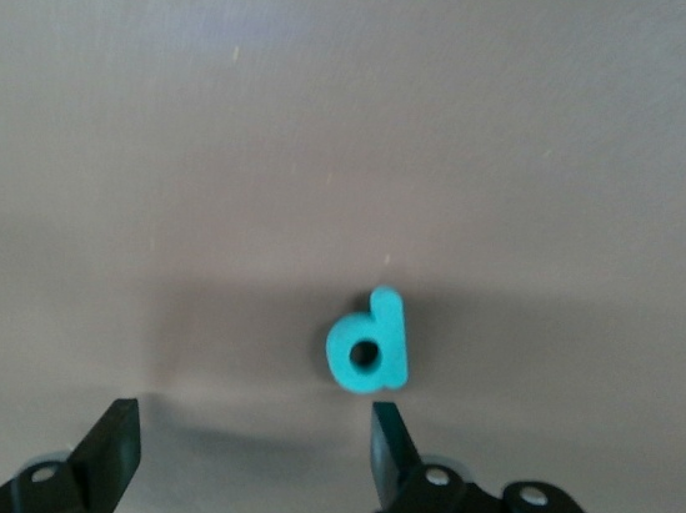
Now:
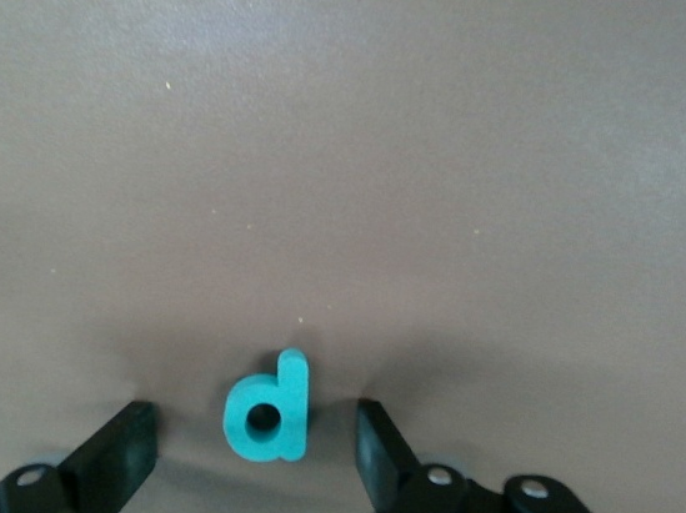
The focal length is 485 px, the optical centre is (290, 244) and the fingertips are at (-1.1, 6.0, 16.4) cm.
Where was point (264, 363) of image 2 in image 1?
[357, 303]
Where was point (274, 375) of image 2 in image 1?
[369, 313]
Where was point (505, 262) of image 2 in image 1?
[577, 179]
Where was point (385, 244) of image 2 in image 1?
[461, 175]
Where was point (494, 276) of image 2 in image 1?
[568, 194]
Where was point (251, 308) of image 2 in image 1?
[340, 253]
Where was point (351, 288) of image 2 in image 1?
[433, 222]
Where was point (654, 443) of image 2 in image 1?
out of view
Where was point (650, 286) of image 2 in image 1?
out of view
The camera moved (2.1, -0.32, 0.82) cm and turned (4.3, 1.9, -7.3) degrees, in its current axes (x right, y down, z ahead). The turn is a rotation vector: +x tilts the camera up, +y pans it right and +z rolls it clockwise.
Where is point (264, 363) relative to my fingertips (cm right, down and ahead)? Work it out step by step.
In image 1: (357, 303)
Lens distortion: small
Corrected for the turn = (357, 303) rotated by (-4.3, -1.9, 7.3) degrees = (331, 347)
Parallax in x = 331 - 264 = 67 px
Pixels from centre = 331 - 290 = 41 px
Depth = (focal length * move right - pixels from centre * move ahead) / parallax = (485 * 2.1 - 41 * 0.82) / 67 = (1018.5 - 33.62) / 67 = 984.88 / 67 = 14.7 cm
Right of the camera = (x - centre x) * depth / focal length = (264 - 290) * 14.7 / 485 = -0.8 cm
Down from the camera = (y - centre y) * depth / focal length = (363 - 244) * 14.7 / 485 = 3.6 cm
Offset = (right, down, depth) - fingertips = (-0.8, 3.6, 14.7) - (-1.1, 6.0, 16.4) = (0.3, -2.4, -1.7) cm
Between the fingers? no
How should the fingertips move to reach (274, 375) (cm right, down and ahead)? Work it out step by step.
In image 1: (369, 313)
Lens distortion: small
Corrected for the turn = (369, 313) rotated by (-4.3, -1.9, 7.3) degrees = (342, 359)
Parallax in x = 342 - 274 = 68 px
Pixels from centre = 342 - 290 = 52 px
Depth = (focal length * move right - pixels from centre * move ahead) / parallax = (485 * 2.1 - 52 * 0.82) / 68 = (1018.5 - 42.64) / 68 = 975.86 / 68 = 14.4 cm
Right of the camera = (x - centre x) * depth / focal length = (274 - 290) * 14.4 / 485 = -0.5 cm
Down from the camera = (y - centre y) * depth / focal length = (375 - 244) * 14.4 / 485 = 3.9 cm
Offset = (right, down, depth) - fingertips = (-0.5, 3.9, 14.4) - (-1.1, 6.0, 16.4) = (0.6, -2.1, -2.0) cm
Between the fingers? no
